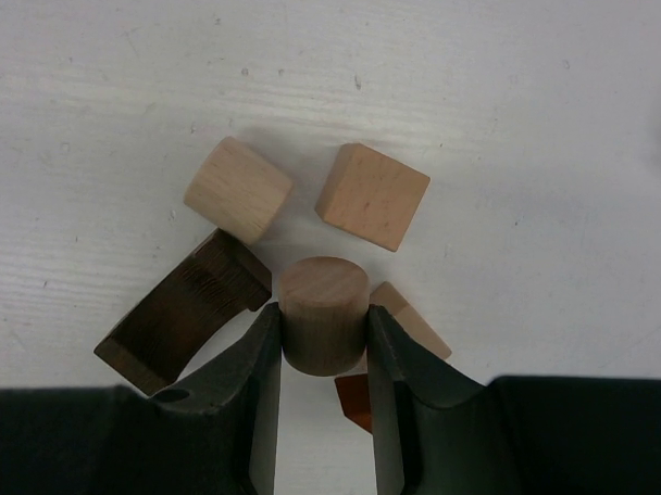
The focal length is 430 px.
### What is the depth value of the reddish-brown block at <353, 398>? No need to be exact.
It's 165 mm away.

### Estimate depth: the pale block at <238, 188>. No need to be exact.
Looks like 141 mm.

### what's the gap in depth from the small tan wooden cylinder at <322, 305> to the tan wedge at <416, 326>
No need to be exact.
The tan wedge at <416, 326> is farther by 47 mm.

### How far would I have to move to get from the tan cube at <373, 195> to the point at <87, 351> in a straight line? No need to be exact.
Roughly 131 mm in a straight line.

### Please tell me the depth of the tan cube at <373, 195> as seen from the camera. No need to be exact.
146 mm or so.

